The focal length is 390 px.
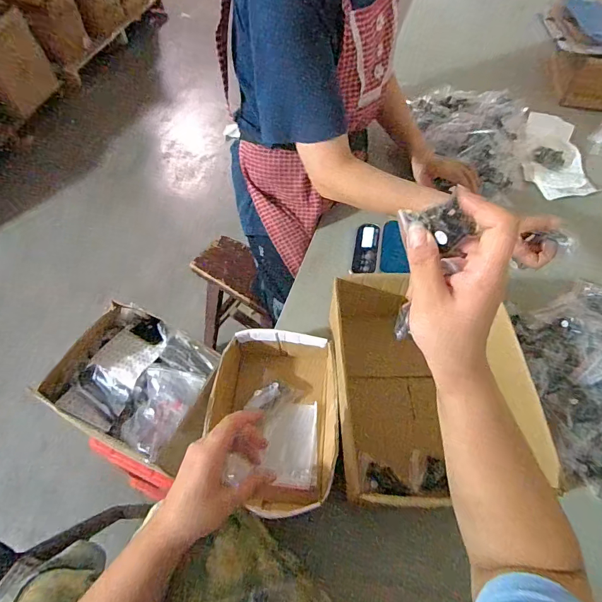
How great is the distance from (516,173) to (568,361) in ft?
1.681

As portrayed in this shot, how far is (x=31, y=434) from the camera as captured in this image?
145.4 centimetres

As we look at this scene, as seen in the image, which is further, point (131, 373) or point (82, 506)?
point (82, 506)

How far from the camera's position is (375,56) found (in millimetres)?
706

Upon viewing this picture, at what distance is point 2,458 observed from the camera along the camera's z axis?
1500mm

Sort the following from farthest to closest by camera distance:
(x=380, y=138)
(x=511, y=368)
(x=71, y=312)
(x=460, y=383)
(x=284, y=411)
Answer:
1. (x=71, y=312)
2. (x=380, y=138)
3. (x=284, y=411)
4. (x=511, y=368)
5. (x=460, y=383)

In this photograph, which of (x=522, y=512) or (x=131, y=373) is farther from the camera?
(x=131, y=373)

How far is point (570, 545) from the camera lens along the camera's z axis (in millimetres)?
305

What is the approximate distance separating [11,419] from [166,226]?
1.106m

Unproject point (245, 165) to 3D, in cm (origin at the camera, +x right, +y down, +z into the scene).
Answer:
(-11.3, -27.8, 79.8)

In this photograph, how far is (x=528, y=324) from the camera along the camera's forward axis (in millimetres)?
666

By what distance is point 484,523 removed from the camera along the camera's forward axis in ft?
1.068

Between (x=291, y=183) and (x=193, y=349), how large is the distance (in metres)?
0.412

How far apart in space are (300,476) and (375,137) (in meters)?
0.783

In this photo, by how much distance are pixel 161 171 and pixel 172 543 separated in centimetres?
237.9

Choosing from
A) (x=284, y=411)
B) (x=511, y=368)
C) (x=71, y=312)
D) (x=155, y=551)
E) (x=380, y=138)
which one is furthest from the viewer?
(x=71, y=312)

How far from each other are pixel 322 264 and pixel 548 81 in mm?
921

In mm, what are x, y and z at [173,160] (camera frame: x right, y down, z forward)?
(-790, -868, 2410)

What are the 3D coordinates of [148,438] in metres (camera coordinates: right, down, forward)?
(-0.272, 0.245, 0.696)

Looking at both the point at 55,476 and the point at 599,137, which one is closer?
the point at 599,137

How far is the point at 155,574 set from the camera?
13.32 inches

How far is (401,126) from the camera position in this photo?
0.909m

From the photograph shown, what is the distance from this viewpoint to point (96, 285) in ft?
6.744
